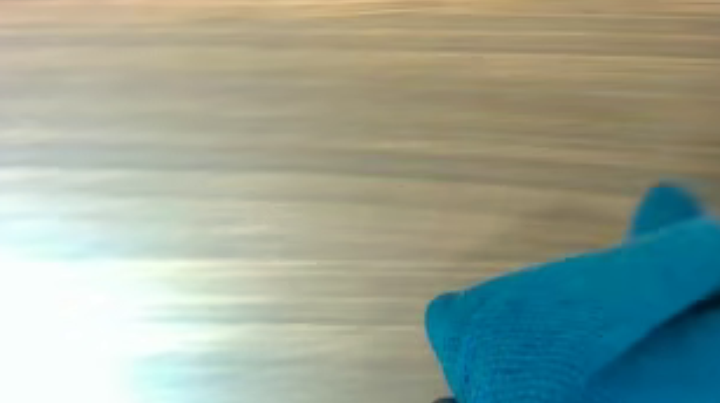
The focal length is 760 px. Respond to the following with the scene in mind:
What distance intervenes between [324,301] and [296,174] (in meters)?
0.058

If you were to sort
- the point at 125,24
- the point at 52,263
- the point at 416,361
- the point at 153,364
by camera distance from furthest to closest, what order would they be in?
the point at 125,24 → the point at 52,263 → the point at 153,364 → the point at 416,361

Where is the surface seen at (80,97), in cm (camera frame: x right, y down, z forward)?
(-12.7, -4.9, 38.0)

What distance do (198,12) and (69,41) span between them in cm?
6.4

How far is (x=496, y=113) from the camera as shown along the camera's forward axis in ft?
1.084

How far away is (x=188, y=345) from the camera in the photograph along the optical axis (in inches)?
12.86

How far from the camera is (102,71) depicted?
0.382 metres

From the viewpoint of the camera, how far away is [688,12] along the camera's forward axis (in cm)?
32.5

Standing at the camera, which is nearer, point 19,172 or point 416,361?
point 416,361

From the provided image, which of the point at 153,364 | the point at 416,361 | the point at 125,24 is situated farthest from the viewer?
the point at 125,24

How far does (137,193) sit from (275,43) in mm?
91

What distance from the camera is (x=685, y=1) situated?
1.074 ft

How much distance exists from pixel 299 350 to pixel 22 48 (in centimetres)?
20.9

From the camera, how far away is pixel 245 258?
33.4 centimetres

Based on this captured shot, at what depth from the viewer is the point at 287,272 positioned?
12.90 inches

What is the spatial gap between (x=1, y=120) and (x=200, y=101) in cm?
9.4

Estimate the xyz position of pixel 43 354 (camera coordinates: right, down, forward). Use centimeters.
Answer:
(-12.5, 6.1, 34.0)

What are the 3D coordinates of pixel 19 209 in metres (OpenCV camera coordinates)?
(-0.146, 0.003, 0.366)

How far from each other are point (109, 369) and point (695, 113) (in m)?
0.265

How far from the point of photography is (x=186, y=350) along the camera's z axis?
1.070ft

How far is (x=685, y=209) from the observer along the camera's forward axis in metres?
0.295

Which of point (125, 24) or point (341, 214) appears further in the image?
point (125, 24)

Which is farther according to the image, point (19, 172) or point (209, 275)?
point (19, 172)
